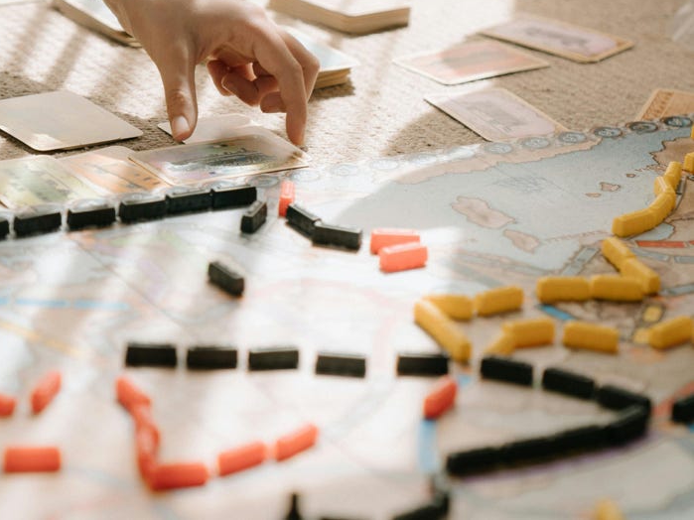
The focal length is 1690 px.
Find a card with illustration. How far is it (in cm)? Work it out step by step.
Pixel: (221, 159)
Edges: (134, 161), (303, 153)
Apparent size = √((303 - 134)² + (161 - 153)²) = 169 px
True size ≈ 7.4 cm
Distance = focal length × true size / apparent size = 1690 × 7.4 / 169 = 74.0 cm
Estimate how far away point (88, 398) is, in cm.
57.6
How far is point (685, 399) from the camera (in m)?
0.58
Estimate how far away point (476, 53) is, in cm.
90.5
